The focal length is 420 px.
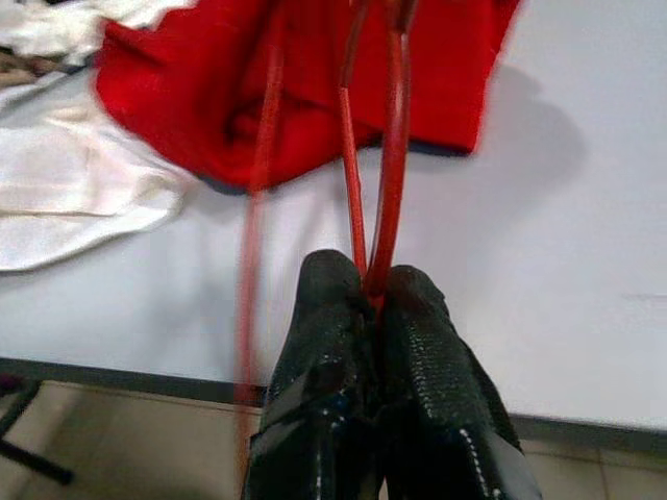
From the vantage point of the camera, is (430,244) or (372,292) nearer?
(372,292)

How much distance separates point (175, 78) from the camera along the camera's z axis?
188 millimetres

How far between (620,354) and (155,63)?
28.1 centimetres

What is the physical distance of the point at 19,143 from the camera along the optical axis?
23.9 cm

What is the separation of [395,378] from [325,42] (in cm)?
17.4

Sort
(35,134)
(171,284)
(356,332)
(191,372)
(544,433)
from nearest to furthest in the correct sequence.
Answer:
(356,332), (544,433), (191,372), (171,284), (35,134)

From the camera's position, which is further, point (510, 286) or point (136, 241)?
point (136, 241)

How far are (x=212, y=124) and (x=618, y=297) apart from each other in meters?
0.182

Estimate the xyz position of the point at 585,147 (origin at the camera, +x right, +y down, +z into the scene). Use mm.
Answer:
(118, -46, 191)

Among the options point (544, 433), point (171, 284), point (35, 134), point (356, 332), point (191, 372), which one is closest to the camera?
point (356, 332)

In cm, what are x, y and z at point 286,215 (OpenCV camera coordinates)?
(-2.0, -1.5, 19.8)

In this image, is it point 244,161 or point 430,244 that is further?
point 244,161

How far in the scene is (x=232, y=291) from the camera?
17.2 cm

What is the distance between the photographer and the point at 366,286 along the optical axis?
0.275 feet

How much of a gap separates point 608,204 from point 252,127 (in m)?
0.161

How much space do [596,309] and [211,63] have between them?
0.181 metres

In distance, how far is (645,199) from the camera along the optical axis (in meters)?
0.163

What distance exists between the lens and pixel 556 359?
127mm

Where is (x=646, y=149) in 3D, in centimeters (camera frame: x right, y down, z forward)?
(14.0, -4.3, 18.2)

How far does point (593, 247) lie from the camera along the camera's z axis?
0.152 m

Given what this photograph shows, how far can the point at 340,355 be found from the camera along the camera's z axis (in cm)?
6.1

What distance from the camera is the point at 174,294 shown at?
177mm

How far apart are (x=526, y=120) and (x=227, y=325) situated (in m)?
0.177
